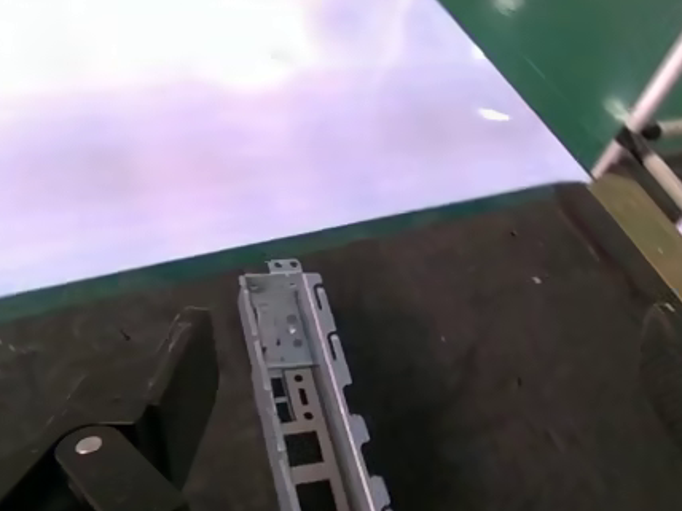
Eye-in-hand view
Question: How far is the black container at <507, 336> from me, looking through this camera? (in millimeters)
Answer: 328

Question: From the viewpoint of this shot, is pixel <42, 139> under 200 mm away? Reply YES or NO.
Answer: NO

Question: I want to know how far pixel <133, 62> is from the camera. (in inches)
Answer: 20.9

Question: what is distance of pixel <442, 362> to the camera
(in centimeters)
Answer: 31.1

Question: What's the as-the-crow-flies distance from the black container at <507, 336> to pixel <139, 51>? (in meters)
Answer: 0.366

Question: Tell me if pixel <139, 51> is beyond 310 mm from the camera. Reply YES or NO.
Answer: YES

